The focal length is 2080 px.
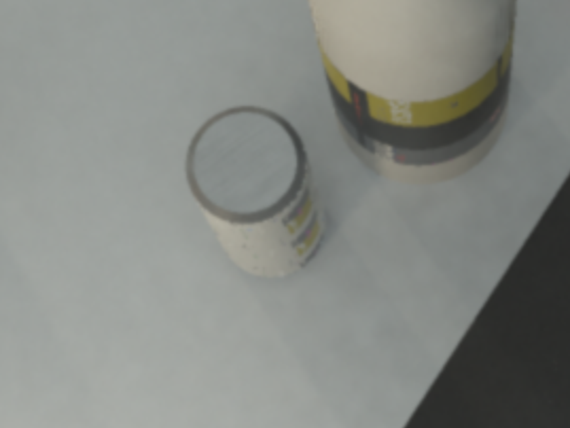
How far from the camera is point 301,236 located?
0.97m

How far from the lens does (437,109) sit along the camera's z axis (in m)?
0.90

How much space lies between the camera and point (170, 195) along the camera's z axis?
104.2cm

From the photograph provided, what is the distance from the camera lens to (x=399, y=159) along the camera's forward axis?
38.84 inches

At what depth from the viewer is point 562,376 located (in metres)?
1.00

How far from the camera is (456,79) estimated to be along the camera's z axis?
0.86m
